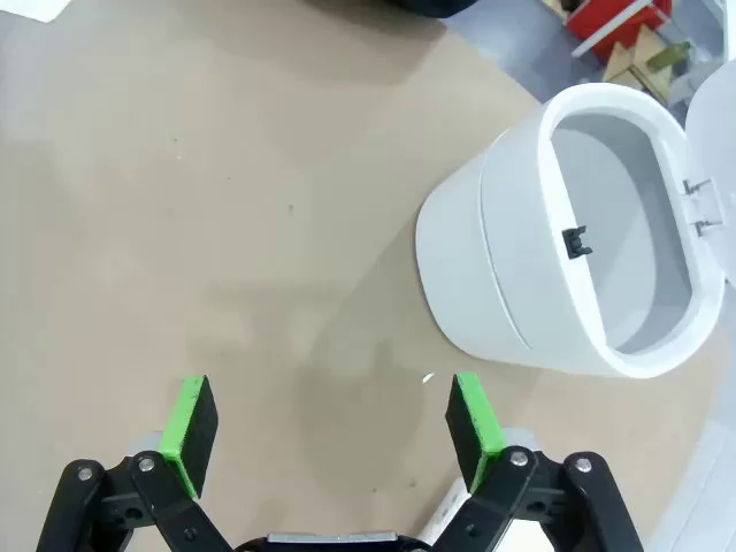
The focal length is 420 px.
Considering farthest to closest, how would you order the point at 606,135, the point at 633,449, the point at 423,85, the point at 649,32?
the point at 649,32 → the point at 633,449 → the point at 423,85 → the point at 606,135

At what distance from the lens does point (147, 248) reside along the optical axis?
8.92 inches

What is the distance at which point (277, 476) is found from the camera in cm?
23.3

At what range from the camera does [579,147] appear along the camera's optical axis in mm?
216

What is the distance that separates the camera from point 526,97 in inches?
11.94

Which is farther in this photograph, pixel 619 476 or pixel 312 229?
pixel 619 476

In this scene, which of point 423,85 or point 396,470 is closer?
point 396,470

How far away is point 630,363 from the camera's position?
148 millimetres

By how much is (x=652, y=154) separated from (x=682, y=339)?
3.96 inches

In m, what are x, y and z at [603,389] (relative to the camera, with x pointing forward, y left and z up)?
(0.297, -0.191, -0.084)

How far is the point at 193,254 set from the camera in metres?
0.23

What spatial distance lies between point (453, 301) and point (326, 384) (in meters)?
0.09

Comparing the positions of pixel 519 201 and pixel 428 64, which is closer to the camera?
pixel 519 201

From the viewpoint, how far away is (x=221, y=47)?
24.7cm

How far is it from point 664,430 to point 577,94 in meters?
0.34

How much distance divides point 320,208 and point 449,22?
147.1 cm

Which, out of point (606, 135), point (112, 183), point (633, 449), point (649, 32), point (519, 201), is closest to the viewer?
point (519, 201)

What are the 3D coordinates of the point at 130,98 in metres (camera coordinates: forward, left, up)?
(0.229, 0.160, 0.126)

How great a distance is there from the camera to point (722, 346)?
0.35m

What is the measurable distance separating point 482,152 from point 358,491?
0.21 meters

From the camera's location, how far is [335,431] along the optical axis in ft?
0.80

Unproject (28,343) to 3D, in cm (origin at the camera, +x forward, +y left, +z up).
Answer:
(20.1, 21.6, -3.6)

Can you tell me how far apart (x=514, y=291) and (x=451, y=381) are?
111mm
